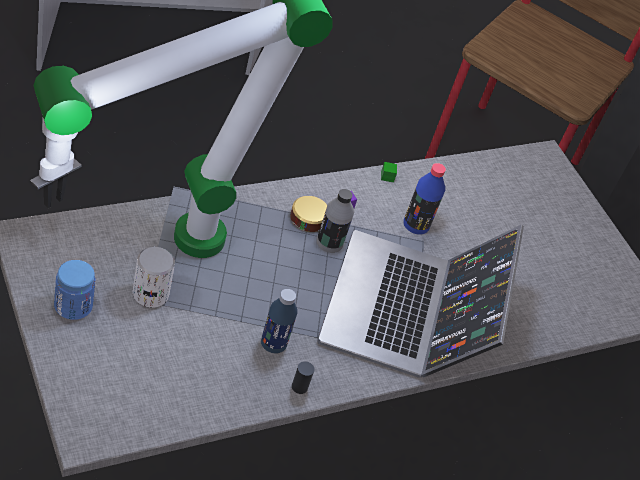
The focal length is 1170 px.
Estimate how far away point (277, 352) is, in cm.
234.4
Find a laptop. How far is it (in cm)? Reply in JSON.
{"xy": [420, 303], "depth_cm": 249.7}
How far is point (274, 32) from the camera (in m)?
2.080
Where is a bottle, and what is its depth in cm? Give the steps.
Pixel: (425, 201)
Edges: (414, 193), (439, 203)
Size in the image = sqrt((439 - 414)^2 + (203 - 193)^2) = 27 px
Real size ≈ 6.0 cm
Distance from the camera = focal length * real size / size in the image = 1170 * 6.0 / 27 = 260.0 cm
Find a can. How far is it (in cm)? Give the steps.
Pixel: (153, 277)
Edges: (148, 306), (158, 247)
Size in the image = sqrt((158 - 148)^2 + (306 - 247)^2) = 60 px
Real size ≈ 12.3 cm
Distance from the camera = focal length * real size / size in the image = 1170 * 12.3 / 60 = 239.8 cm
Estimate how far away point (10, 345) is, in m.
3.055
